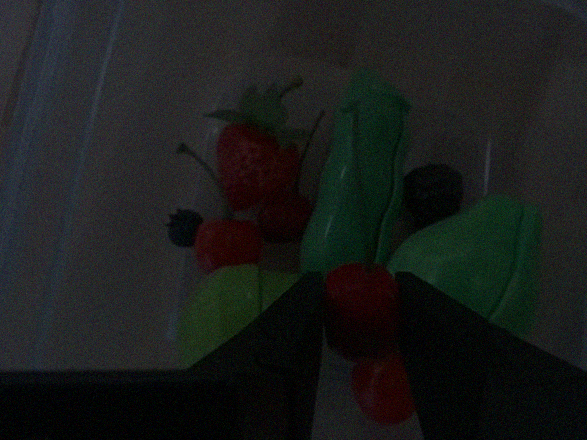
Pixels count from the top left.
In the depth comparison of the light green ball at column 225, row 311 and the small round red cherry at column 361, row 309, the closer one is the small round red cherry.
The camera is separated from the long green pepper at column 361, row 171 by 14.0 cm.
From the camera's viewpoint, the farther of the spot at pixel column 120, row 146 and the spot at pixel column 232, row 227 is the spot at pixel column 120, row 146.
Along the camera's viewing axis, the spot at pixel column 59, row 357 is 17.2 cm out.
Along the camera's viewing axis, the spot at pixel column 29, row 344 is 17.6 cm out.
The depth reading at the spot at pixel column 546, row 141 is 16.2 cm.
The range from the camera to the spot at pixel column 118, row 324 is 17.0 cm.
